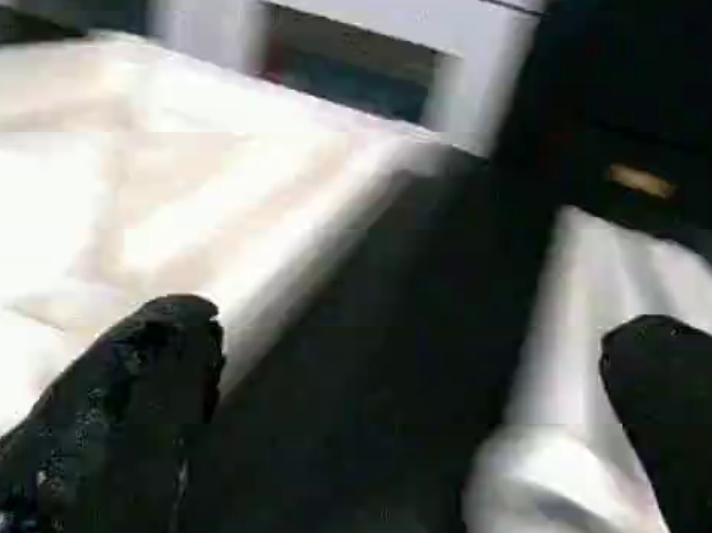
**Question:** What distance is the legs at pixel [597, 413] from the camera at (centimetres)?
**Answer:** 28.4 centimetres.

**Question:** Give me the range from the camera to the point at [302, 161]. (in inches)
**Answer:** 21.6 inches.

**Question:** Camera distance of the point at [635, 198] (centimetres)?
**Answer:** 81.2 centimetres.

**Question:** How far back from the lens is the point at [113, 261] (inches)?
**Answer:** 13.5 inches.

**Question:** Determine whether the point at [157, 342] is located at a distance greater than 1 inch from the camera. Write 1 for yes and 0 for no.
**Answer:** 1

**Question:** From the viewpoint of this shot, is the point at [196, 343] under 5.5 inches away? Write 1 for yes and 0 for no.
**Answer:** 1

